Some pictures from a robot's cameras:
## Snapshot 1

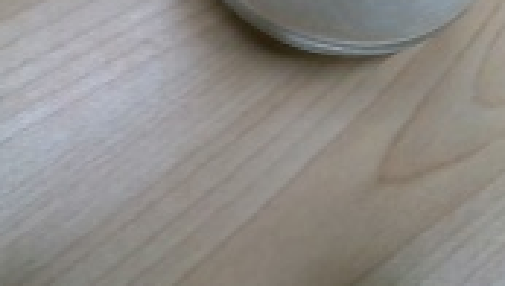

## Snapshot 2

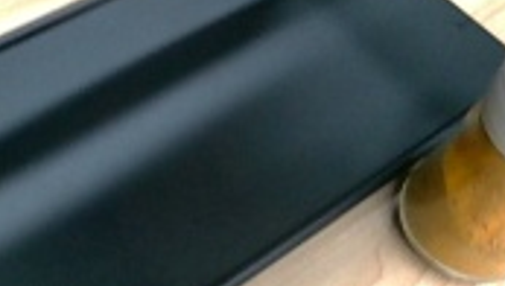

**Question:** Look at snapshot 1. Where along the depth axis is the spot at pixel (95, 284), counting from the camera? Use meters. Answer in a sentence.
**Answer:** The depth is 0.098 m.

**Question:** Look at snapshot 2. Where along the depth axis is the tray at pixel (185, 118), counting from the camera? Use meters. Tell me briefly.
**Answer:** 0.345 m or so.

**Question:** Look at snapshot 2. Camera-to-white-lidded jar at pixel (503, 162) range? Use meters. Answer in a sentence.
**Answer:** It's 0.257 m away.

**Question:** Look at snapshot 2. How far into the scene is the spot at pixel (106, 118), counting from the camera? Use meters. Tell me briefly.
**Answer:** Close to 0.338 m.

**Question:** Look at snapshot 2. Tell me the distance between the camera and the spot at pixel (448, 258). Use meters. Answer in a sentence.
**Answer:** It's about 0.315 m away.

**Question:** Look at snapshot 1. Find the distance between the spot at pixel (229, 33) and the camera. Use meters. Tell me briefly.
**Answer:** 0.119 m.

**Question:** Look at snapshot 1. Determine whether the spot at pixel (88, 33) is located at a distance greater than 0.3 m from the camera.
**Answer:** No.

